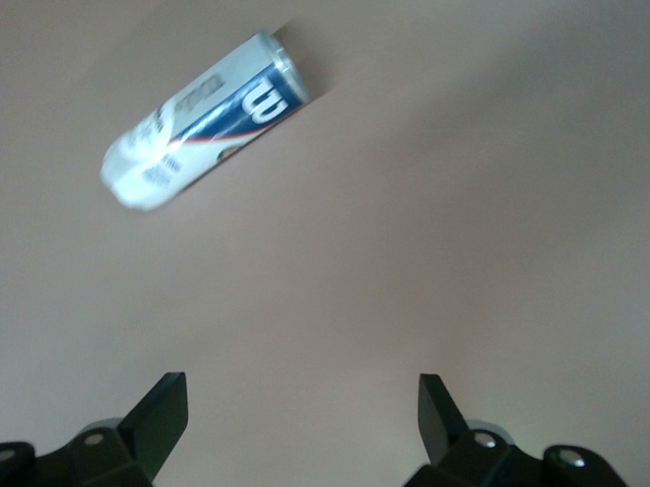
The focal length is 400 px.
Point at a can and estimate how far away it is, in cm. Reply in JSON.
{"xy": [203, 117], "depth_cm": 35.0}
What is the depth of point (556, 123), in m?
0.41
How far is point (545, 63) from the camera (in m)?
0.39
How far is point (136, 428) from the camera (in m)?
0.11
